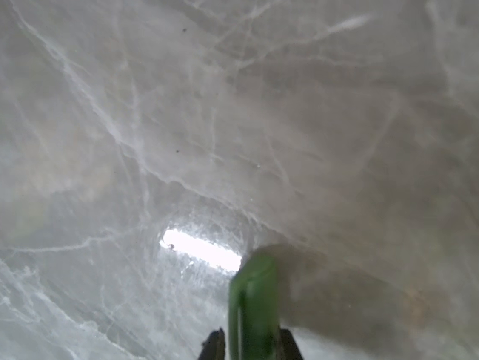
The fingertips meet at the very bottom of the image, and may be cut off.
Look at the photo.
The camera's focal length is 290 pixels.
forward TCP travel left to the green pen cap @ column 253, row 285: 1.1 cm
